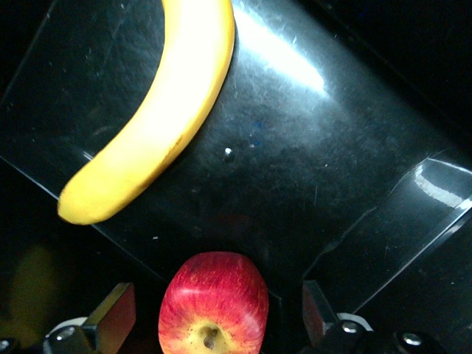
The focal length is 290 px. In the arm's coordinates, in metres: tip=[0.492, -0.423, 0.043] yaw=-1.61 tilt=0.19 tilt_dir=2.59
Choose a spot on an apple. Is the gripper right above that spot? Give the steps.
Apple: at (215, 302)
Going straight down, the gripper lands at: (220, 288)
Offset right in the picture ≈ -0.001 m
Offset up in the picture ≈ -0.002 m
Picture right, in the arm's axes = (cos(yaw), sin(yaw)) = (cos(-1.61), sin(-1.61)) = (-0.039, -0.999)
Picture up, in the arm's axes = (-sin(yaw), cos(yaw)) = (0.999, -0.039)
Move = offset right × picture right + offset up × picture up = -0.001 × (-0.039, -0.999) + (-0.002) × (0.999, -0.039) = (-0.002, 0.001) m
Target = tip + move = (0.492, -0.423) + (-0.002, 0.001) = (0.490, -0.422) m
Distance to move = √((-0.002)² + 0.001²) = 0.002 m
Lined up (within 0.02 m)? 0.002 < 0.02, so yes
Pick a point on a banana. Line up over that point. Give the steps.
Banana: at (175, 106)
Going straight down, the gripper lands at: (220, 288)
Offset right in the picture ≈ -0.023 m
Offset up in the picture ≈ 0.101 m
Picture right, in the arm's axes = (cos(yaw), sin(yaw)) = (cos(-1.61), sin(-1.61)) = (-0.039, -0.999)
Picture up, in the arm's axes = (-sin(yaw), cos(yaw)) = (0.999, -0.039)
Move = offset right × picture right + offset up × picture up = -0.023 × (-0.039, -0.999) + 0.101 × (0.999, -0.039) = (0.102, 0.019) m
Target = tip + move = (0.492, -0.423) + (0.102, 0.019) = (0.594, -0.404) m
Distance to move = √(0.102² + 0.019²) = 0.104 m
Lined up to begin with (within 0.02 m)? 0.104 ≥ 0.02, so no
